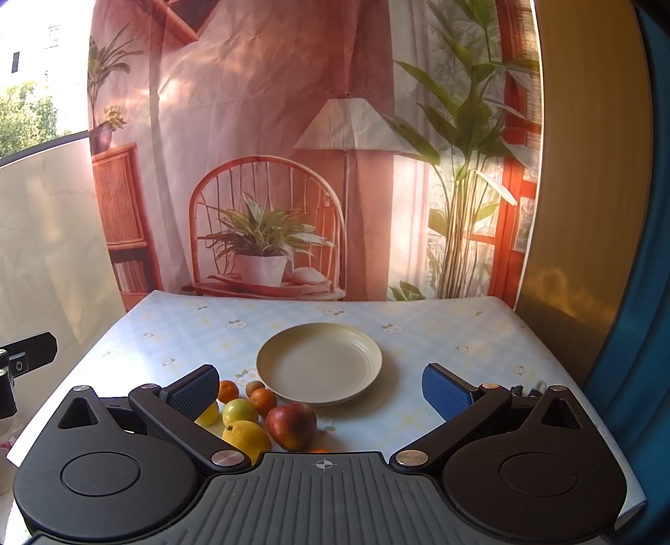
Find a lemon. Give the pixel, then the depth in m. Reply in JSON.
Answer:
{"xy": [246, 436], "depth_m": 0.312}

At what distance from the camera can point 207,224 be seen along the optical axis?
0.759 m

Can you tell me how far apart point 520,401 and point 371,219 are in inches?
26.74

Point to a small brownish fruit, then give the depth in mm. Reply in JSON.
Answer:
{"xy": [254, 386], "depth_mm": 428}

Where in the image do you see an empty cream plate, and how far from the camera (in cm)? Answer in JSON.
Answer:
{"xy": [319, 360], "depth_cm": 50.8}

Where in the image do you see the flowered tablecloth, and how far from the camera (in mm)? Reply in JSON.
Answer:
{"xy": [418, 330], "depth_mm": 581}

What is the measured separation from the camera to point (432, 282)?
785mm

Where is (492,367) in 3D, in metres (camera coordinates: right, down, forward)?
(0.290, 0.124, 0.465)

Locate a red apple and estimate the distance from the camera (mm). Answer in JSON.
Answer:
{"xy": [292, 425], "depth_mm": 326}

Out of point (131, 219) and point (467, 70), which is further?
point (131, 219)

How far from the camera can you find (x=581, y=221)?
0.561m

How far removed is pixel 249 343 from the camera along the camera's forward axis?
564 mm

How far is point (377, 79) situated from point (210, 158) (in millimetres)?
432

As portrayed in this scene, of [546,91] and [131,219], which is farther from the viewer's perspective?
[131,219]

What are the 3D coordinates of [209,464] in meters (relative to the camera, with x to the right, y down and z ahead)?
(-0.023, 0.035, 0.055)

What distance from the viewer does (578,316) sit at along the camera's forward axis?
638 mm

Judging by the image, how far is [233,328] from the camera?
604 millimetres

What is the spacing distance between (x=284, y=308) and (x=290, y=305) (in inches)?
0.67

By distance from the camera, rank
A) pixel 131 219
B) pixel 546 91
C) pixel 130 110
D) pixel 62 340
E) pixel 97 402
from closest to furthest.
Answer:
1. pixel 97 402
2. pixel 546 91
3. pixel 130 110
4. pixel 131 219
5. pixel 62 340

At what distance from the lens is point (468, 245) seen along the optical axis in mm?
721

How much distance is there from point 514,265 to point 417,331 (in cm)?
39.7

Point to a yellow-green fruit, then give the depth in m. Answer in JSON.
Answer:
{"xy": [239, 411], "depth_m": 0.363}

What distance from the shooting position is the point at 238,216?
2.428 feet
